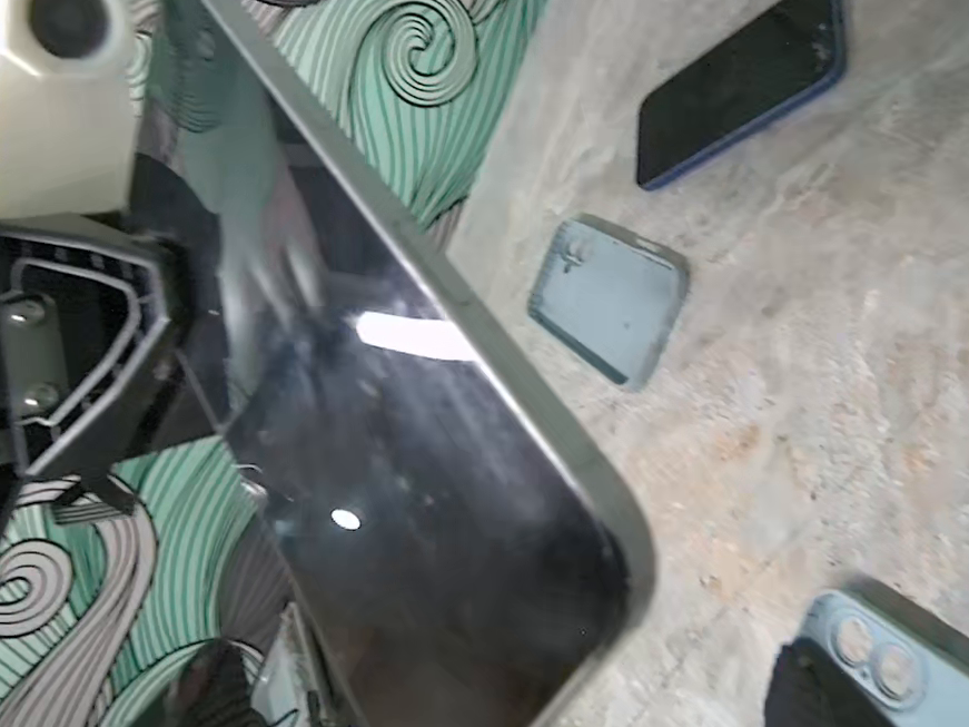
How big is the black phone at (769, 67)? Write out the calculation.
Real size ≈ 14.5 cm
Edges: (638, 161), (845, 15)
Apparent size = √((845 - 638)² + (161 - 15)²) = 253 px
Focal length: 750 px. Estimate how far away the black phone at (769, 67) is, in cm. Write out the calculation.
Distance from the camera = focal length × real size / apparent size = 750 × 14.5 / 253 = 43.0 cm
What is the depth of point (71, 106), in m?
0.22
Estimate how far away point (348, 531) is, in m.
0.12
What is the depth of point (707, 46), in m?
0.49
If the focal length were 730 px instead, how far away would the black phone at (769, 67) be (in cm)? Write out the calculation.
Distance from the camera = focal length × real size / apparent size = 730 × 14.5 / 253 = 41.8 cm
